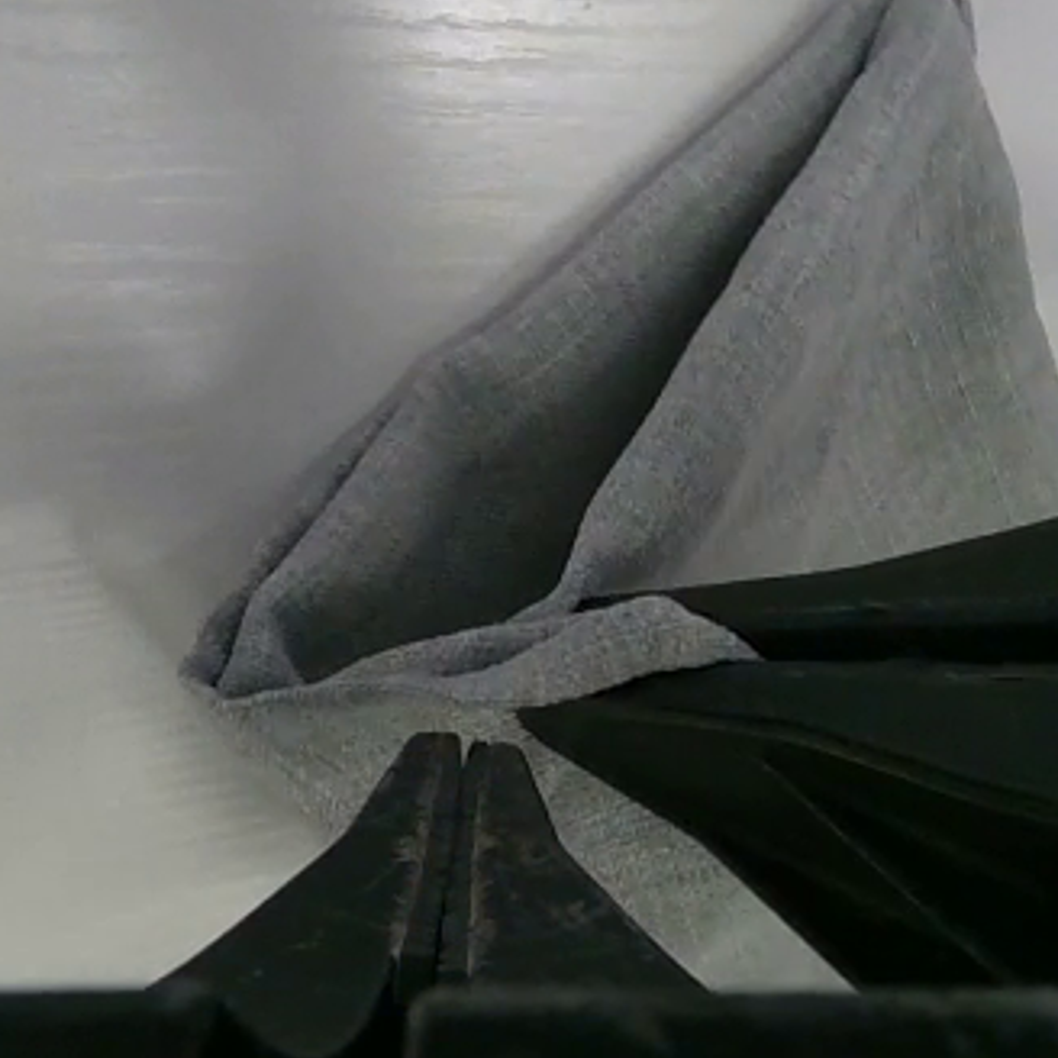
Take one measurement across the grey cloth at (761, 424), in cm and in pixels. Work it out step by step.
Actual size ≈ 16.9 cm
Endpoints: (315, 812), (1017, 204)
Apparent size = sqrt((1017 - 315)^2 + (812 - 204)^2) = 929 px
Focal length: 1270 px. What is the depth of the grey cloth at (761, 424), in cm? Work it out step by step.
Depth = focal length * actual size / apparent size = 1270 * 16.9 / 929 = 23.1 cm
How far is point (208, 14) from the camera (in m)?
0.160
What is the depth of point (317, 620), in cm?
19.9
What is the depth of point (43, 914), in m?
0.199
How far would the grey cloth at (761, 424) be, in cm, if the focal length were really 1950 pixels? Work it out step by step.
Depth = focal length * actual size / apparent size = 1950 * 16.9 / 929 = 35.5 cm
